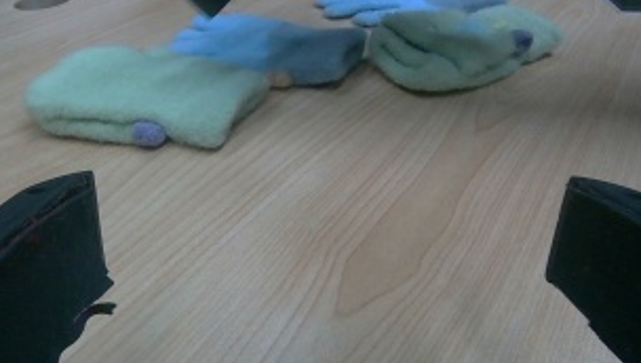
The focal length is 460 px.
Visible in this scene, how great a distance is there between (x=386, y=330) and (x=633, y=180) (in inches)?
5.35

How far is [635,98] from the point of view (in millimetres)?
259

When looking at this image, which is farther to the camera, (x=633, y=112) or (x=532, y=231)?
(x=633, y=112)

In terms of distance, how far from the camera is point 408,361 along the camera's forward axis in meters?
0.137

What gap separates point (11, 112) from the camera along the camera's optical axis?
9.51 inches

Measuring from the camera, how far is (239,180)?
0.655ft

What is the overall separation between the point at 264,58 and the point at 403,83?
0.083 m

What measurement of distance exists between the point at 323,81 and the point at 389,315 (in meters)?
0.145

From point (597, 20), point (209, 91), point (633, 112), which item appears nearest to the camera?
point (209, 91)

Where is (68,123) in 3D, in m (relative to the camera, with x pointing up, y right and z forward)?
(0.029, -0.125, 0.216)

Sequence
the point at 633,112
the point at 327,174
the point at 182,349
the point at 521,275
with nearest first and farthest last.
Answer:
the point at 182,349 → the point at 521,275 → the point at 327,174 → the point at 633,112

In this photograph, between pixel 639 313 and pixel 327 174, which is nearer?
pixel 639 313

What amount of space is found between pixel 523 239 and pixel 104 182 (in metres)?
0.174

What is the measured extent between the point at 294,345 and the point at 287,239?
0.144 ft

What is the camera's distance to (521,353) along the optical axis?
5.53 inches

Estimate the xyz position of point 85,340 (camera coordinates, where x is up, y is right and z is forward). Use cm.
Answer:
(-5.0, -7.4, 13.7)

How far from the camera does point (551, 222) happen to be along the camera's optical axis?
184mm

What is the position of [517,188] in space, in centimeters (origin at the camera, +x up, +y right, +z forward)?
(-0.3, 8.2, 19.8)

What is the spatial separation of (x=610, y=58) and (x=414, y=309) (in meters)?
0.242

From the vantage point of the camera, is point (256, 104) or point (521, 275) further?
point (256, 104)

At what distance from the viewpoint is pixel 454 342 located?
0.467 ft

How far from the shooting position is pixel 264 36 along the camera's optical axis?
0.289m

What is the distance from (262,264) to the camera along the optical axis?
163 mm
